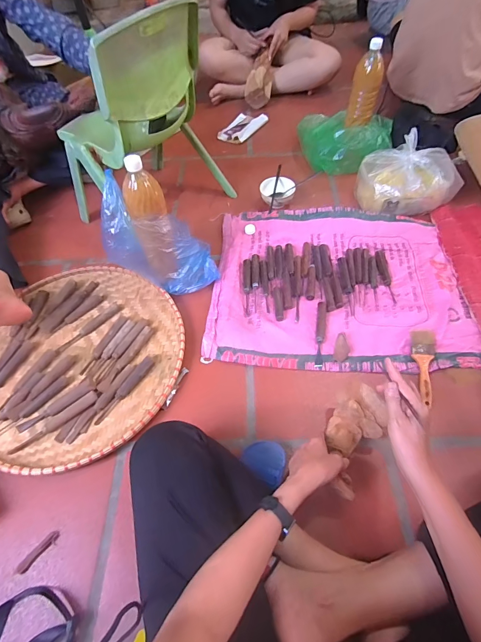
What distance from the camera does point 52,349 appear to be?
77.9 centimetres

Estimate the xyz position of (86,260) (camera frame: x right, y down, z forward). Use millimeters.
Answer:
(-443, -174, 975)

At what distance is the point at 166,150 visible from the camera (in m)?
1.208

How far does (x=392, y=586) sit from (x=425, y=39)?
143.5cm

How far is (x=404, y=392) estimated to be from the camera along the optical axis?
48.9cm

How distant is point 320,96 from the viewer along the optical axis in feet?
4.839

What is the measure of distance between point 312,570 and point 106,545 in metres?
0.340

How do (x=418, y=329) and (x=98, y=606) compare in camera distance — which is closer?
(x=98, y=606)

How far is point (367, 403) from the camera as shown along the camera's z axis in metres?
0.605

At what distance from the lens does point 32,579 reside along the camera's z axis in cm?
55.0

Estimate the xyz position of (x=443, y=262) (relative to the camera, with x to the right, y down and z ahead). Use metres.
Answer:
(0.528, -0.152, 0.884)

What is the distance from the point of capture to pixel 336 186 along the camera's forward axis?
111.6cm

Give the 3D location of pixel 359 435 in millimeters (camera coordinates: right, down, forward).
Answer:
(218, 209, 618)

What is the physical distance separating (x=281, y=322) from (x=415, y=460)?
0.432 m

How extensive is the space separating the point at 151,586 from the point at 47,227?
1.007 metres

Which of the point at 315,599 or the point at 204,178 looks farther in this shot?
the point at 204,178

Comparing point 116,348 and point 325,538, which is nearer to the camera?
point 325,538

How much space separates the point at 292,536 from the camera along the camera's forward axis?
0.519 meters

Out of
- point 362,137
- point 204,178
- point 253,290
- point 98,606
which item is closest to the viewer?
point 98,606

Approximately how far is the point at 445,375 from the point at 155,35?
3.000 feet

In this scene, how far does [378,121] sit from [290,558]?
133.1 centimetres

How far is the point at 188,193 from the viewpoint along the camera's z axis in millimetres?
1132

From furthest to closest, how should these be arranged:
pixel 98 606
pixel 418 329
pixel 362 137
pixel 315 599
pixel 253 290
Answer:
pixel 362 137
pixel 253 290
pixel 418 329
pixel 98 606
pixel 315 599
